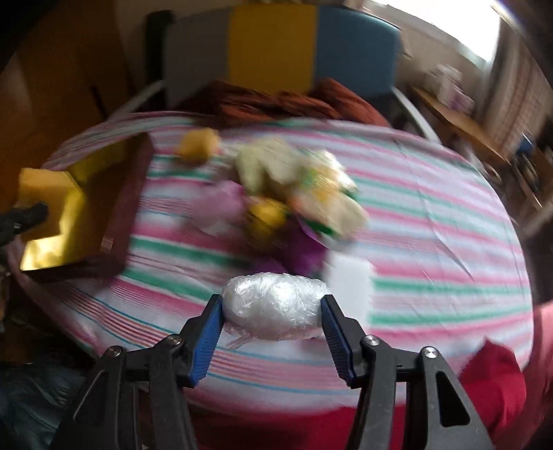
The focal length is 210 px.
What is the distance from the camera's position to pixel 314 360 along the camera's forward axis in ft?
0.608

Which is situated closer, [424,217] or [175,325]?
[175,325]

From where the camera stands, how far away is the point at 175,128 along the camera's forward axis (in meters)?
0.405

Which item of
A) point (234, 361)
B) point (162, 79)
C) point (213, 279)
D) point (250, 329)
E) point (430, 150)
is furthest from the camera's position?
point (162, 79)

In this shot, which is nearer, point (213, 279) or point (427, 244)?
point (213, 279)

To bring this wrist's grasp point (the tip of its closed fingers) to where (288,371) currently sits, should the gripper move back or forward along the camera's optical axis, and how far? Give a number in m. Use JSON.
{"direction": "forward", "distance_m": 0.051}

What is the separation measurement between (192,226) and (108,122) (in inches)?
27.95

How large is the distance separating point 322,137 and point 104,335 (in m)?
0.491

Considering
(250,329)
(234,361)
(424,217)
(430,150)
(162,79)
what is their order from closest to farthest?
(250,329) → (234,361) → (424,217) → (430,150) → (162,79)

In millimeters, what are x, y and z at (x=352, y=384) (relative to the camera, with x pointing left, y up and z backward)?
(-30, -52, -61)

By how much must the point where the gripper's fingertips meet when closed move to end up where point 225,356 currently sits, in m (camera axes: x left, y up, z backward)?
(0.047, -0.077, -0.058)

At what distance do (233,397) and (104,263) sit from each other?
0.209m

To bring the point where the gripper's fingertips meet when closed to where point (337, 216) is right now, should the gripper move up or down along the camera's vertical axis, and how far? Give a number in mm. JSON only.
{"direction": "up", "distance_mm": 65}

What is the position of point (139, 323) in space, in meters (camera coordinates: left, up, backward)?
(0.151, -0.094, -0.196)

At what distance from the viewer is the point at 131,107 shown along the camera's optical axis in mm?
645

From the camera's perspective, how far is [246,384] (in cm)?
17.3

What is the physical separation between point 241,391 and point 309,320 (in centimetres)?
13.1

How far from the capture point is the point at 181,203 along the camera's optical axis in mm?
285

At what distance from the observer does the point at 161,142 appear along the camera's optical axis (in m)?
0.379

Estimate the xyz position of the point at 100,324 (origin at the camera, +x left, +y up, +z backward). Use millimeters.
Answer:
(220, -107, -191)

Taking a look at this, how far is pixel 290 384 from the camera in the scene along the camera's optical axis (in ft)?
0.567

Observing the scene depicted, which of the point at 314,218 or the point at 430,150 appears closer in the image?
the point at 314,218

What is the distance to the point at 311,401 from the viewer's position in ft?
0.534

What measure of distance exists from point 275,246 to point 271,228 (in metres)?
0.020

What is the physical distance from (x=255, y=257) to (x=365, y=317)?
13.9 cm

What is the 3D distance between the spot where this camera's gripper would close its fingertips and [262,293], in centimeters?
2.3

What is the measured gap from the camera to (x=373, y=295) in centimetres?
22.3
